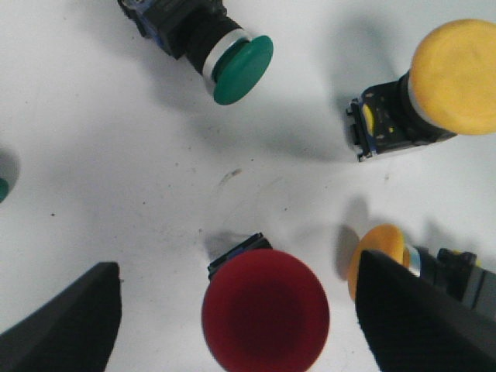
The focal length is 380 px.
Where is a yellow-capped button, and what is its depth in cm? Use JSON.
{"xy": [453, 63], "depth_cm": 13.1}
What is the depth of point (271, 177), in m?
0.20
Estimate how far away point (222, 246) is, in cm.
18.7
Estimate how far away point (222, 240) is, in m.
0.19
